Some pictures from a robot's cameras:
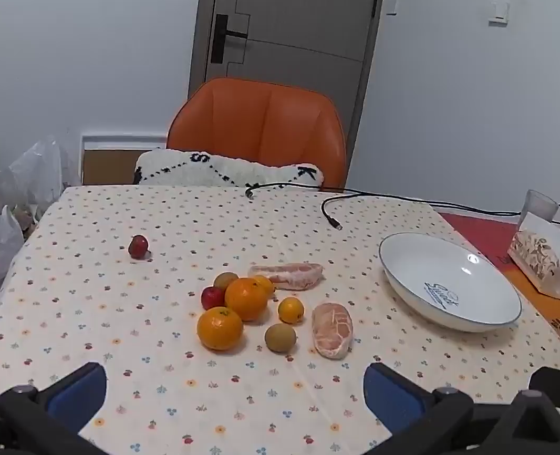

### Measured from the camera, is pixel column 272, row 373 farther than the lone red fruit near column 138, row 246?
no

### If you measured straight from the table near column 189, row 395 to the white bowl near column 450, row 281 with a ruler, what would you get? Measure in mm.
about 390 mm

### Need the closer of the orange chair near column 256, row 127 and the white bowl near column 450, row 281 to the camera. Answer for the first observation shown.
the white bowl

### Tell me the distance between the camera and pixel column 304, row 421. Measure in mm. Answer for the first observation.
about 271 mm

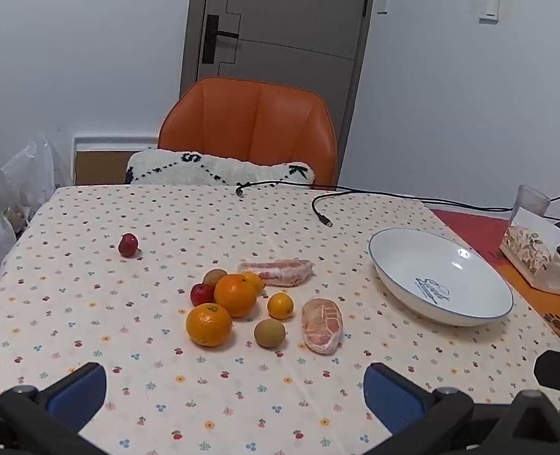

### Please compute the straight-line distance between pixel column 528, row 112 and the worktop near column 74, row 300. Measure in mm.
about 1234 mm

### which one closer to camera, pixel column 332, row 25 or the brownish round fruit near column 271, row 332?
the brownish round fruit near column 271, row 332

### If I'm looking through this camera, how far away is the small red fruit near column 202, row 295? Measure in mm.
about 364 mm

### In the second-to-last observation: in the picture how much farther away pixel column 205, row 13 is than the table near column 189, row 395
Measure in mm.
about 1272 mm

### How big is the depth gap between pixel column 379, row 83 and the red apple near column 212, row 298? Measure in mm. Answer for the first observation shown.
about 1442 mm

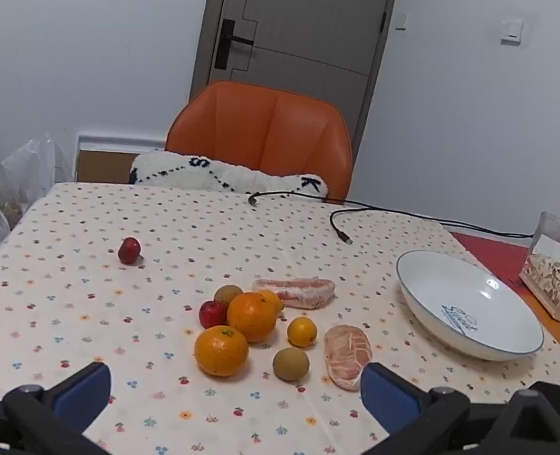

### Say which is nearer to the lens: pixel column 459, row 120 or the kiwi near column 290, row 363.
the kiwi near column 290, row 363

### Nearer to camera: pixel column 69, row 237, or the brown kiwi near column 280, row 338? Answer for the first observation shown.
the brown kiwi near column 280, row 338

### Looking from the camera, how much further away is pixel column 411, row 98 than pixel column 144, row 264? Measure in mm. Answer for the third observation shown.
about 1210 mm

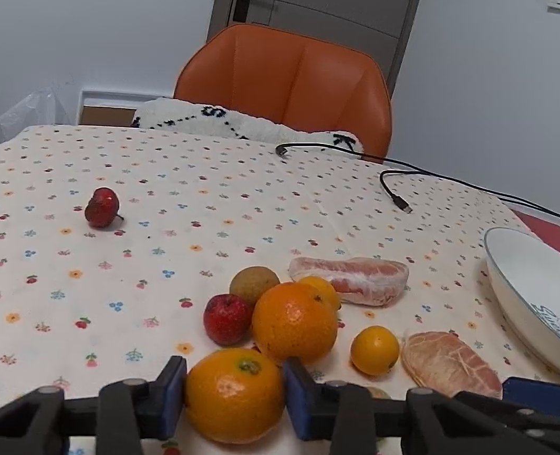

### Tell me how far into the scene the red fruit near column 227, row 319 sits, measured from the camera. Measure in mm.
about 176 mm

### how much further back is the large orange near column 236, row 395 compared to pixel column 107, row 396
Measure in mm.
about 36 mm

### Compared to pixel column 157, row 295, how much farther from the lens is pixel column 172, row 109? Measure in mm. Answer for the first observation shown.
about 1344 mm

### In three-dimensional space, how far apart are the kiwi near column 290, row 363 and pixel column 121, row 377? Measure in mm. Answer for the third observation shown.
about 124 mm

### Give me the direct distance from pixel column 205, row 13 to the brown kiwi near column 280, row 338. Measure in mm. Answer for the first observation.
about 1646 mm

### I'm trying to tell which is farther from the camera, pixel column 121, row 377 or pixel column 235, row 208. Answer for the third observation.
pixel column 235, row 208

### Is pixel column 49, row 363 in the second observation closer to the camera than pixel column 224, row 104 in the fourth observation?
yes

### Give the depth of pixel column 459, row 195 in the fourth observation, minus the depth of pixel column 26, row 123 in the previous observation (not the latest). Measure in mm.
-923 mm

